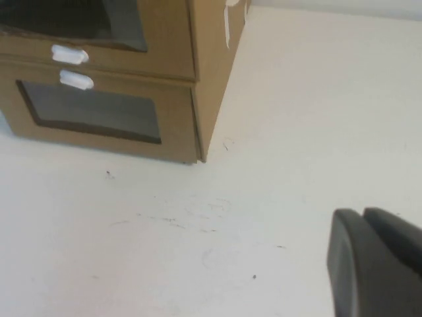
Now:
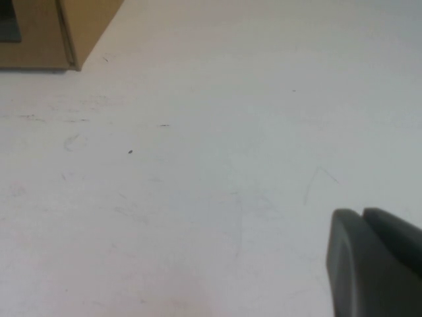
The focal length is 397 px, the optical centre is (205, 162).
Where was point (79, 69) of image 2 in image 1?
[204, 160]
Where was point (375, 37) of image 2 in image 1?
out of view
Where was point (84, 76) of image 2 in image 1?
[209, 169]
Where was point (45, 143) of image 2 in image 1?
[187, 256]
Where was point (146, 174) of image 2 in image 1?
[267, 305]
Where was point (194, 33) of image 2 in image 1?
[304, 110]
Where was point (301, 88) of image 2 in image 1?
[406, 208]
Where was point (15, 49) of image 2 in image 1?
[155, 147]
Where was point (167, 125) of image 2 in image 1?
[282, 246]
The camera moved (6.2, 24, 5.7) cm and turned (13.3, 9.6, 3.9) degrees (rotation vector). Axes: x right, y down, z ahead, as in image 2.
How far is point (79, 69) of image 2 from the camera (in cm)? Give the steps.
Same point in image 1: (204, 160)
Lens distortion: small
Corrected for the turn = (204, 160) rotated by (-13.3, -9.6, -3.9) degrees = (139, 257)
Disparity in y = 257 − 69 = 188 px
Pixels from centre = 257 − 162 = 95 px
Depth = (focal length × move down − pixels from centre × move ahead) ÷ disparity = (397 × 24 − 95 × 5.7) ÷ 188 = (9528 − 541.5) ÷ 188 = 8986.5 ÷ 188 = 47.8 cm
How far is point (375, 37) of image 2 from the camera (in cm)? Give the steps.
Same point in image 1: out of view, so can't triangulate
Estimated depth ≈ 54.7 cm
